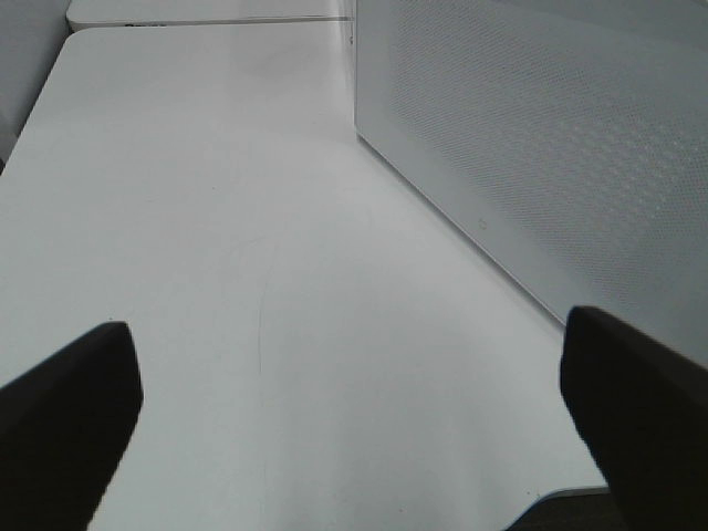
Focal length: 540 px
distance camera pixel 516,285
43.4 centimeters.
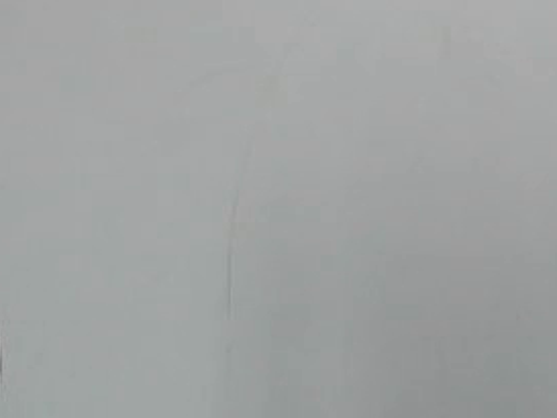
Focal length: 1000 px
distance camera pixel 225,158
43.9 centimeters.
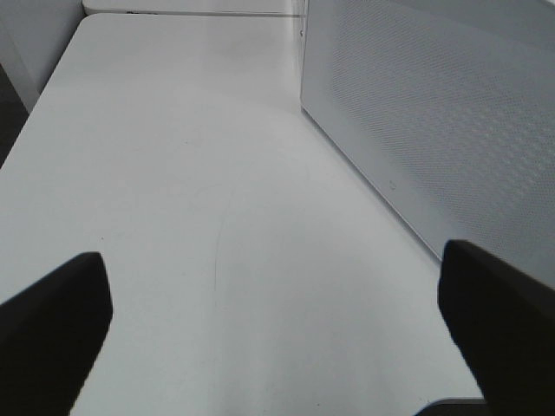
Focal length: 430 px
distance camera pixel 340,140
47.9 centimeters.
